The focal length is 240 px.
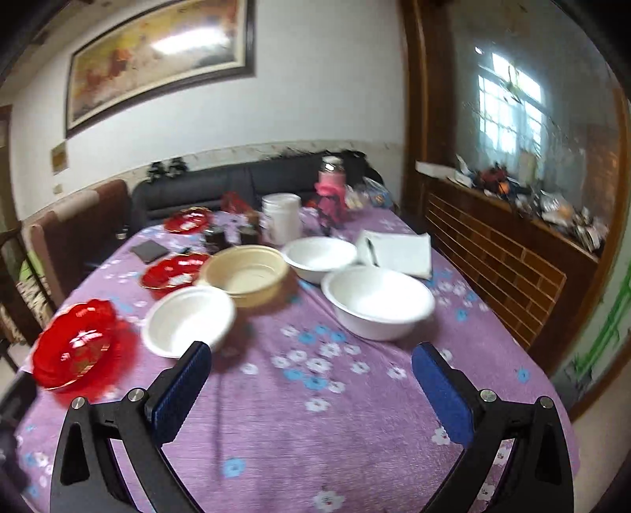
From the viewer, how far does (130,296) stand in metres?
0.39

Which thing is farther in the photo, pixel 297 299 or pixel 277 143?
pixel 277 143

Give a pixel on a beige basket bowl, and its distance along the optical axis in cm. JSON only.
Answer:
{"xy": [245, 274], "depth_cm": 45.5}

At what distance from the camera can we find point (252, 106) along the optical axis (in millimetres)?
1445

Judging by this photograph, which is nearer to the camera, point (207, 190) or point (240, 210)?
point (240, 210)

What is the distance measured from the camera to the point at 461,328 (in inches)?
12.50

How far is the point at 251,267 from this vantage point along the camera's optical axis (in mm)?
458

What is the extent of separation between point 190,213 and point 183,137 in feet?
4.00

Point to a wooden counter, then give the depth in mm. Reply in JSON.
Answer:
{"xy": [512, 252], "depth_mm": 699}

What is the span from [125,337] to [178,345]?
0.11 meters

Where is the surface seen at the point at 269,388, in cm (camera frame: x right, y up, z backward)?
(-4.9, -13.4, -25.3)

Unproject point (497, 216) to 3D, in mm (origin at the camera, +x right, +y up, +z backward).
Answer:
(763, 227, -758)

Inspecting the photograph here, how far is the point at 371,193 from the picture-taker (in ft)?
4.26

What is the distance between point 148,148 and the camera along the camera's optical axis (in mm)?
1427

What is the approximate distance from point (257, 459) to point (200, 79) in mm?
2082

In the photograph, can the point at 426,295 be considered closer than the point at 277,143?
Yes

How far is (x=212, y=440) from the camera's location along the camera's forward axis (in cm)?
18.9

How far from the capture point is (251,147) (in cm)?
160.5

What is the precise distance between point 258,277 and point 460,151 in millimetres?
1584
